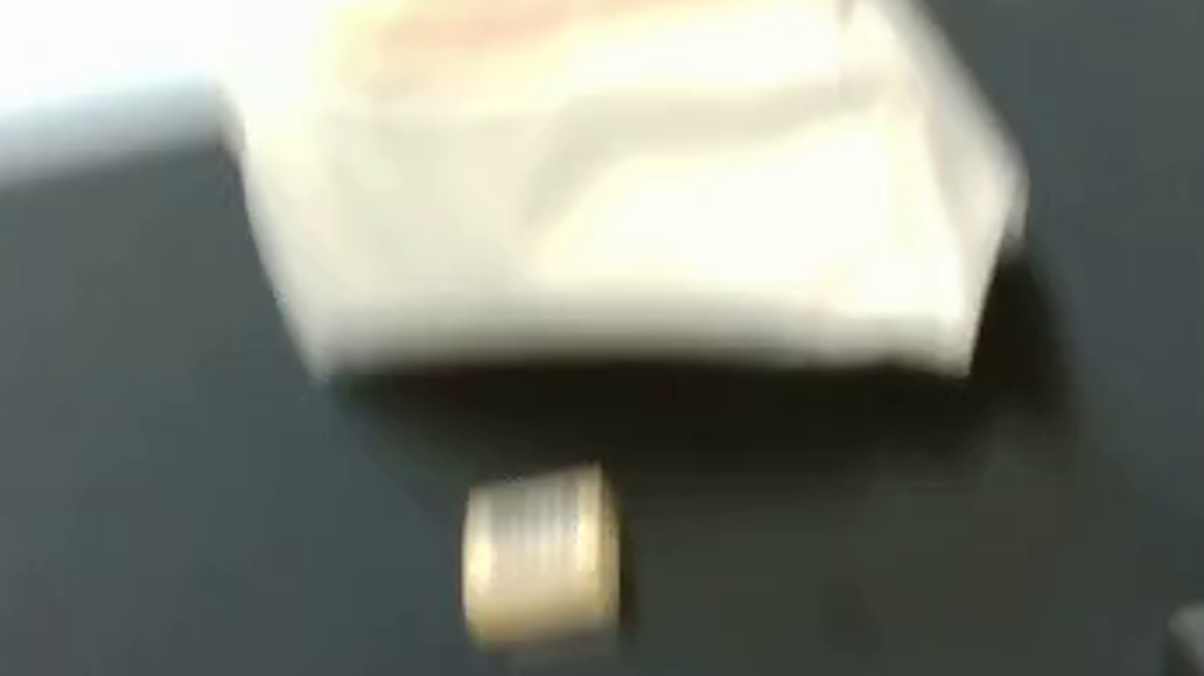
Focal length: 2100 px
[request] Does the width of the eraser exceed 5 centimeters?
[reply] Nope
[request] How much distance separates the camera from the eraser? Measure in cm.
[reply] 41.7 centimeters
